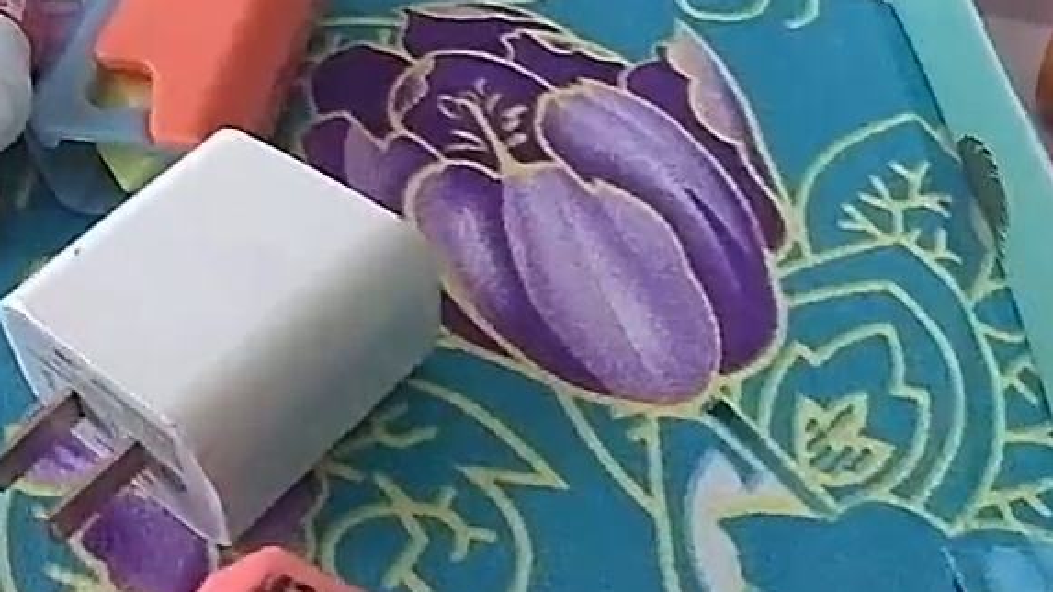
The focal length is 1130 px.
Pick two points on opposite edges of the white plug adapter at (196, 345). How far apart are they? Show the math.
Real size ≈ 4.2 cm
Edges: (86, 232), (311, 464)
Size in pixels = √((311 − 86)² + (464 − 232)²) = 323 px
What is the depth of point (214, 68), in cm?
16.6
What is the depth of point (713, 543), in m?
0.14
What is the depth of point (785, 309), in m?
0.16
